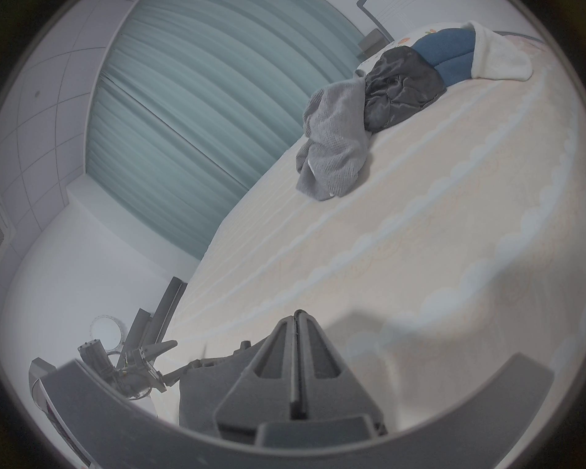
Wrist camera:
> For this image, is the camera closer to the spot at pixel 244,124 or not, when compared with the spot at pixel 230,300? Write 1 for yes and 0 for no.
0
> How far is the spot at pixel 217,260 from me, looking through this camera?
22.7 inches
> Looking at this photo, is the spot at pixel 276,134 farther from the camera than the spot at pixel 323,172? Write 1 for yes and 0 for no.
1
> Could you estimate how far the spot at pixel 176,141 is from the camera?
47.6 inches
> How far does the spot at pixel 217,260 sit from the spot at pixel 323,172?
21.0 inches
